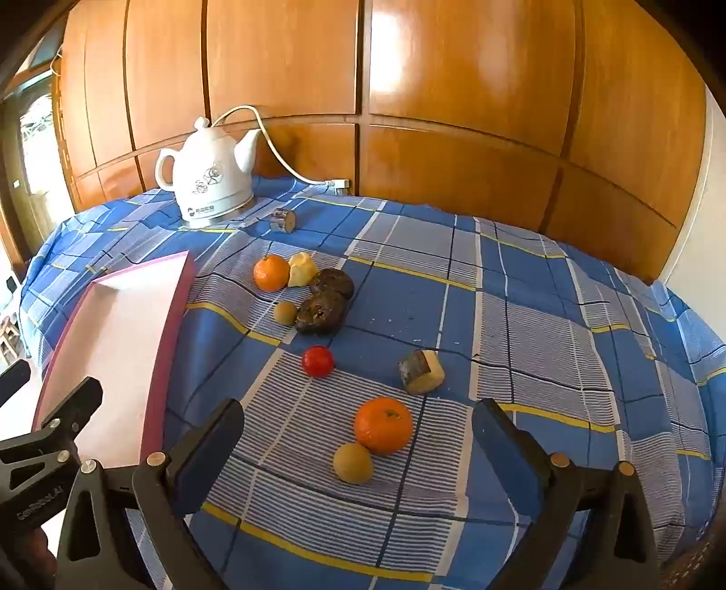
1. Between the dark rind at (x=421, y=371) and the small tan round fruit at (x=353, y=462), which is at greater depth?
dark rind
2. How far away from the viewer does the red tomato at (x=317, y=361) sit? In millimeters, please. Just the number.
214
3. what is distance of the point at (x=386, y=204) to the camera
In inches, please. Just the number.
18.9
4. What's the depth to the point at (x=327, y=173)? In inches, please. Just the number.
20.4
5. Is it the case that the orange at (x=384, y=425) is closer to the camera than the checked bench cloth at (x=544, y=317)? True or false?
true
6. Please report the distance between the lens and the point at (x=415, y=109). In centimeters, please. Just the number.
38.2
